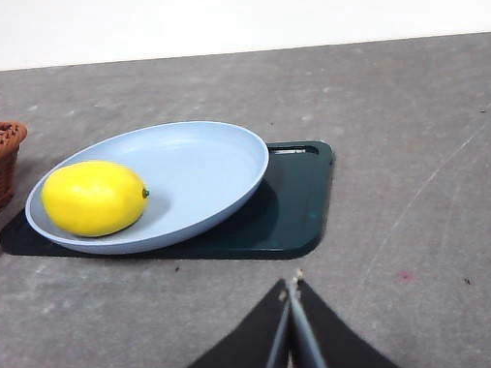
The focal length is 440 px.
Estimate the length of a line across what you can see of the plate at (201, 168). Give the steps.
Actual span ≈ 18.9 cm
Edges: (31, 224), (267, 152)
Span in the image = √((267 − 31)² + (224 − 152)²) = 247 px
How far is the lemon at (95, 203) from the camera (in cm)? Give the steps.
Actual span ≈ 5.6 cm
Edges: (87, 161), (102, 235)
Span in the image = √((102 − 87)² + (235 − 161)²) = 76 px
Depth = focal length × actual span ÷ span in the image = 440 × 5.6 ÷ 76 = 32.4 cm
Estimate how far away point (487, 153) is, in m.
0.39
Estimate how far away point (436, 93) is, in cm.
51.4
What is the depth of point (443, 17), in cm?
68.2
